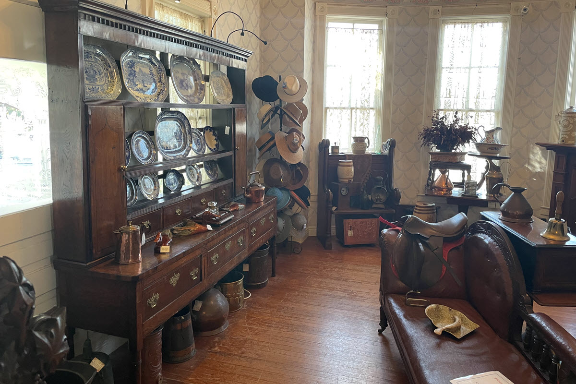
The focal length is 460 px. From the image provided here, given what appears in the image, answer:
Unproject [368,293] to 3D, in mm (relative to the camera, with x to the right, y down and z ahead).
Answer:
(772, 965, 4348)

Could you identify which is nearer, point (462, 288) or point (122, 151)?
point (122, 151)

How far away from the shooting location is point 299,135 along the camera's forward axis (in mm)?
5262

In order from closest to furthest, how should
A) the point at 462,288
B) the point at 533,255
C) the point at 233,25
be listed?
the point at 533,255 < the point at 462,288 < the point at 233,25

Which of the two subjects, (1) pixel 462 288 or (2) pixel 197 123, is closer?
(1) pixel 462 288

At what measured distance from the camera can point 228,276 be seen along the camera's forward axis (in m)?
3.96

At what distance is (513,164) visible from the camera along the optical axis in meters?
5.92

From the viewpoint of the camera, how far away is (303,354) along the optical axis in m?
3.25

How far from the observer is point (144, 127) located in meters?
3.32

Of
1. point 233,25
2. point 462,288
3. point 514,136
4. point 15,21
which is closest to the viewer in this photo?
point 15,21

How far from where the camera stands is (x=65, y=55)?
2.34 metres

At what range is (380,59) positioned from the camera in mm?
6098

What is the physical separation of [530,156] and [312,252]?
10.0ft

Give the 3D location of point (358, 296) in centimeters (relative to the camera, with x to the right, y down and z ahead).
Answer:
(66, 98, 425)

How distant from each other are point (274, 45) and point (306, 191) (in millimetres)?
1866

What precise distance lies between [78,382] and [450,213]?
506 cm

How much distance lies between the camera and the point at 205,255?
315 centimetres

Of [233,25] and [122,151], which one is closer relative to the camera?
[122,151]

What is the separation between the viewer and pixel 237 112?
4223 mm

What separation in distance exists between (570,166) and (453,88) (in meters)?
1.70

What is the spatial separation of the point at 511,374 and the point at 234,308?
226 cm

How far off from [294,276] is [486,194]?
267 centimetres

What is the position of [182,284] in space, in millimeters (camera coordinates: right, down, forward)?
(-668, 586, 2889)
